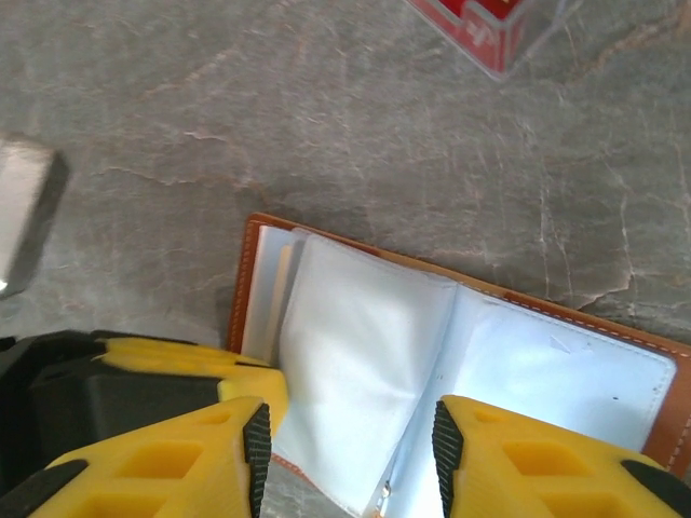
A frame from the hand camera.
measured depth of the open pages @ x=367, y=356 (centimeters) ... 14.7
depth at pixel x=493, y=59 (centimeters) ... 13.0
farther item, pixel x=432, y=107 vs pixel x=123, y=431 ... pixel x=432, y=107
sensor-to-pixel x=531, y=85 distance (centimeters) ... 12.6
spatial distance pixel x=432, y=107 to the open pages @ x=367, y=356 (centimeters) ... 8.8
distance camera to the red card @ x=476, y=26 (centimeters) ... 12.7
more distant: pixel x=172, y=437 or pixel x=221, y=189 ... pixel x=221, y=189
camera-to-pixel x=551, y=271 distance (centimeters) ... 12.9
